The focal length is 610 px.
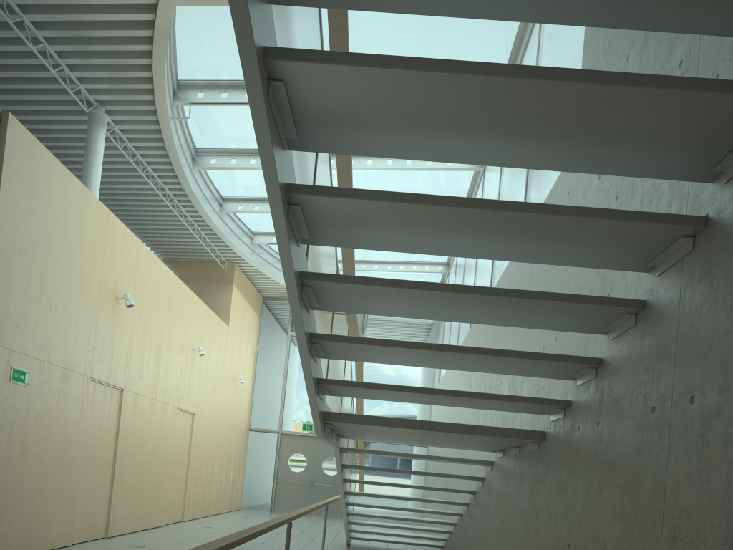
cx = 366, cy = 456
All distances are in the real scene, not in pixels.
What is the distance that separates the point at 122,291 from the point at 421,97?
23.3 ft

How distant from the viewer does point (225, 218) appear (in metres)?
11.3

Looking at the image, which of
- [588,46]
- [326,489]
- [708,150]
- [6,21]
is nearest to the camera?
[708,150]

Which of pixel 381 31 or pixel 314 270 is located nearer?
pixel 314 270

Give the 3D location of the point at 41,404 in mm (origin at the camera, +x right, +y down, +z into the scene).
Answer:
(-3405, -545, 6364)

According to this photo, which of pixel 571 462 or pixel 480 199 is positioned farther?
pixel 571 462

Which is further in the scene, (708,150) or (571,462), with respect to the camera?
(571,462)

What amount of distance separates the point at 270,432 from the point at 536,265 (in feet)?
39.0

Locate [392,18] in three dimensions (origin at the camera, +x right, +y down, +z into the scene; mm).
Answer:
(277, -4636, 6438)

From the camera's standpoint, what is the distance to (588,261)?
2.57m

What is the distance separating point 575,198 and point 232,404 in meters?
11.1

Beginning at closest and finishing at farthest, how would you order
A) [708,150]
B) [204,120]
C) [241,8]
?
[241,8], [708,150], [204,120]

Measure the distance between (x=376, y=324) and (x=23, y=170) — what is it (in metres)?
11.0

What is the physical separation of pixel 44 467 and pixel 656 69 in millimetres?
6361

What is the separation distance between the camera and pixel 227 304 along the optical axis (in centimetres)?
1320

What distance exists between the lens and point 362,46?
687 cm

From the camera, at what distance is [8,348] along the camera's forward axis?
5.75 meters

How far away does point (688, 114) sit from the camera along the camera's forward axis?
1.79m

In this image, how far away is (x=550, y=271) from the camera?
438cm

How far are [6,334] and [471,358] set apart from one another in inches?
184

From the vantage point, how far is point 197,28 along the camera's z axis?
6.63 metres

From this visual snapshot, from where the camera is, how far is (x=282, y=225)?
7.49ft

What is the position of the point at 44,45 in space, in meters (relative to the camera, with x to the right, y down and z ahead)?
(-3.30, -4.21, 6.22)
